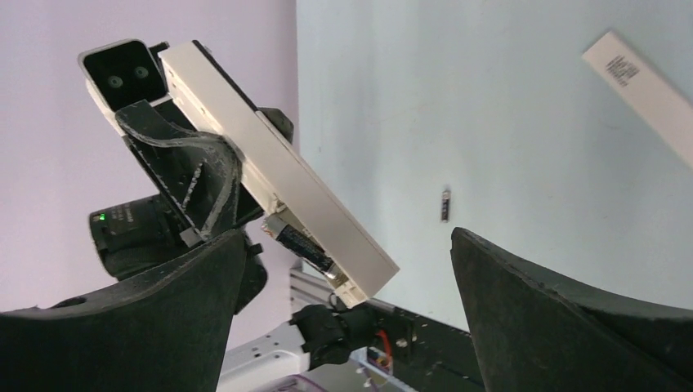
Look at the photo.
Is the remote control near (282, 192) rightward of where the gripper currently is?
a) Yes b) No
b) No
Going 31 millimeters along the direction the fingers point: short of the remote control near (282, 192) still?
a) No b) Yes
a) No
